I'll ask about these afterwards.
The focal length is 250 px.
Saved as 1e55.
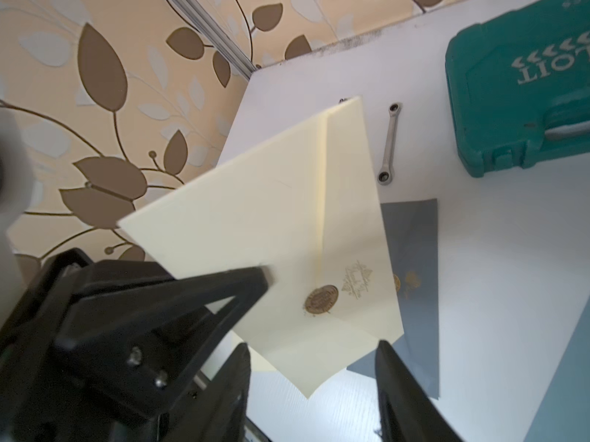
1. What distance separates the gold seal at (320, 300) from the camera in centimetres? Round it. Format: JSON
{"answer_cm": 18}
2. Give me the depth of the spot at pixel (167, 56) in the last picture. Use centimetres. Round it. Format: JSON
{"answer_cm": 64}
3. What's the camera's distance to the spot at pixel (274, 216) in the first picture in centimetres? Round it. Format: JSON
{"answer_cm": 13}
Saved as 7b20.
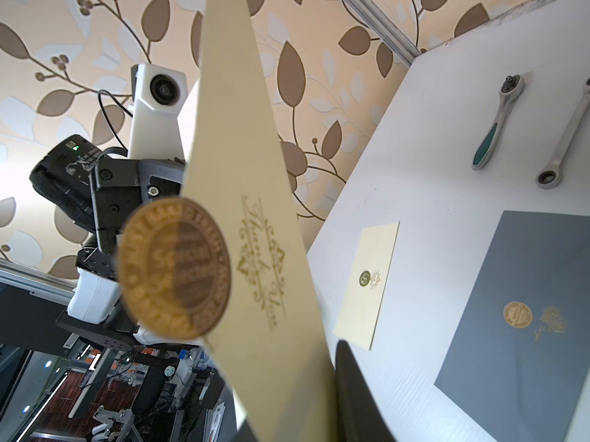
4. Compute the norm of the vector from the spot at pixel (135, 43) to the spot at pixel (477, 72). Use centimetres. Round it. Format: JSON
{"answer_cm": 73}
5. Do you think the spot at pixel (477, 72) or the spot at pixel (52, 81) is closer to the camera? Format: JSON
{"answer": "spot at pixel (477, 72)"}
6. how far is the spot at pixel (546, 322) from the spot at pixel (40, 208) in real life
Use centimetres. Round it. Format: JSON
{"answer_cm": 95}
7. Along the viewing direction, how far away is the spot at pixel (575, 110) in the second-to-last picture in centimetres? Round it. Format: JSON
{"answer_cm": 23}
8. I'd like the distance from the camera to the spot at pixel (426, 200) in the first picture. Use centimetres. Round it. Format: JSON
{"answer_cm": 33}
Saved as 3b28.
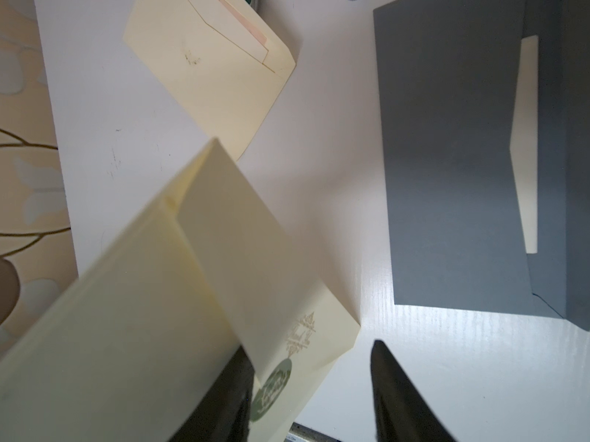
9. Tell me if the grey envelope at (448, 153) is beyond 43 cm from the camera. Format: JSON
{"answer": false}
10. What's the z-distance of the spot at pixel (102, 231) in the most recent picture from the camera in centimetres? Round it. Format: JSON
{"answer_cm": 41}
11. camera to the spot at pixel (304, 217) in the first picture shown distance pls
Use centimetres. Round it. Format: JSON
{"answer_cm": 14}
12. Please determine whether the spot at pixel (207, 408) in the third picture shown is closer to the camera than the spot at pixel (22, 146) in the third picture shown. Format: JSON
{"answer": true}
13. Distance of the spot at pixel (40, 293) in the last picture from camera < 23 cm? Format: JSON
{"answer": false}
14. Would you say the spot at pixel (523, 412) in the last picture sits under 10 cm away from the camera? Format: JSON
{"answer": false}
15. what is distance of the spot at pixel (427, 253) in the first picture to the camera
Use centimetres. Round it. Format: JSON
{"answer_cm": 31}
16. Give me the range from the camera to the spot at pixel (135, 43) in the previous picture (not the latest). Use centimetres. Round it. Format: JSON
{"answer_cm": 58}
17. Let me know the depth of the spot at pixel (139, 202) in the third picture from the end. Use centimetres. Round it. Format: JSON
{"answer_cm": 64}
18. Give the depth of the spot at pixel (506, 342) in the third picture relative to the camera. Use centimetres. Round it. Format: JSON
{"answer_cm": 18}
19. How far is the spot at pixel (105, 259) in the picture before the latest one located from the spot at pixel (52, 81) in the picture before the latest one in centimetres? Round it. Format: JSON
{"answer_cm": 52}
